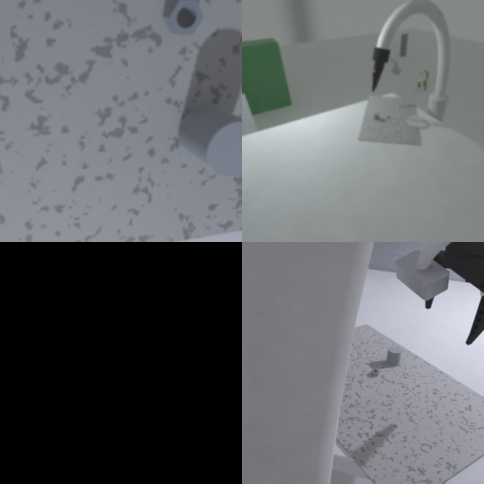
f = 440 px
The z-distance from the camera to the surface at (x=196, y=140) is 18.7 centimetres.
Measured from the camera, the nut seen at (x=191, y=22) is 18.7 centimetres away.
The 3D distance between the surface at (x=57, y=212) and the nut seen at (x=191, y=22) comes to 9.9 centimetres.
